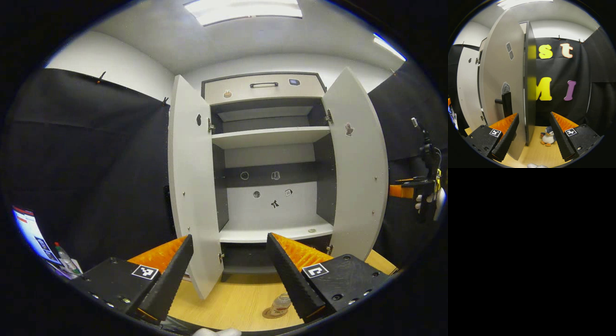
the cabinet located at <267, 135> camera range:
20.2 in
point <192, 197> range from camera:
13.5 in
point <279, 196> depth estimate:
27.1 in
farther from lens, point <284, 111> or point <335, 106>:
Point <284, 111>
point <333, 185> distance from the cabinet located at <267, 135>:
12.9 in
point <333, 185> camera depth:
17.9 in
